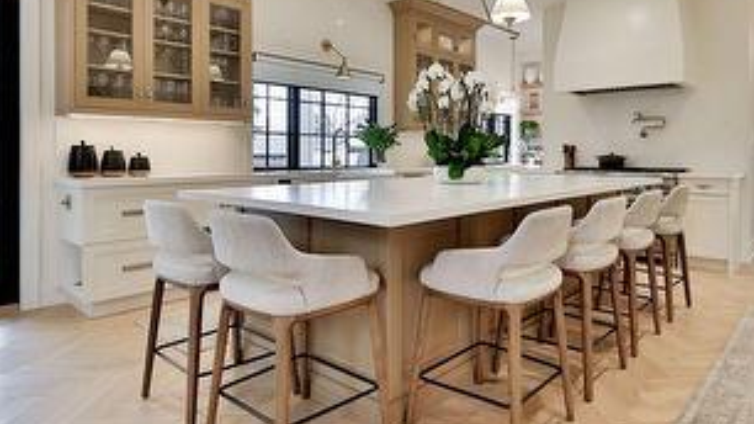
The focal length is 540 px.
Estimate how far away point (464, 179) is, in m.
3.047
